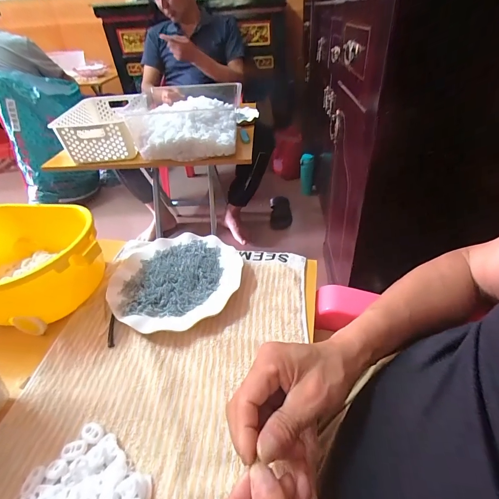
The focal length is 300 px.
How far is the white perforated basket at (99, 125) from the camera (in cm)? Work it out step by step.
Endpoints: (48, 127), (127, 127)
Physical size ~ 24.5 cm
Size in the image = 127 - 48 = 79 px
Depth = focal length * physical size / size in the image = 300 * 24.5 / 79 = 93.0 cm
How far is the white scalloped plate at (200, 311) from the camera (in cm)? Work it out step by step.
Endpoints: (107, 283), (240, 283)
Physical size ~ 20.2 cm
Size in the image = 240 - 107 = 133 px
Depth = focal length * physical size / size in the image = 300 * 20.2 / 133 = 45.6 cm
